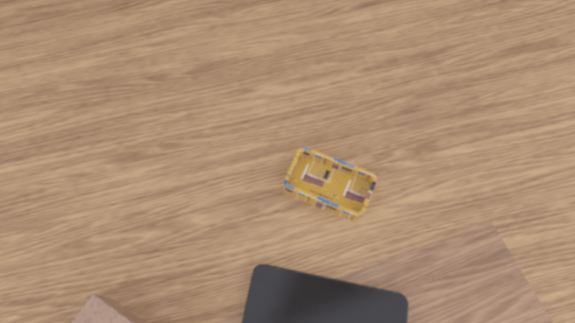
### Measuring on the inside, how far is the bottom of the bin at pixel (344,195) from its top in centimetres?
1.6

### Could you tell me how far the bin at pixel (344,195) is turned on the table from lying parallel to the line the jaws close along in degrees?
23

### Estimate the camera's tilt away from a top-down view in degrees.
26

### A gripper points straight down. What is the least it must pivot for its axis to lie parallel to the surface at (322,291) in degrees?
90

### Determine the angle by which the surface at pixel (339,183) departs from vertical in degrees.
90

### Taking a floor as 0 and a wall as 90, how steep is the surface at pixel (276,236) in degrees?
0

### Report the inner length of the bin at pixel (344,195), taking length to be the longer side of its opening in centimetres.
8.4

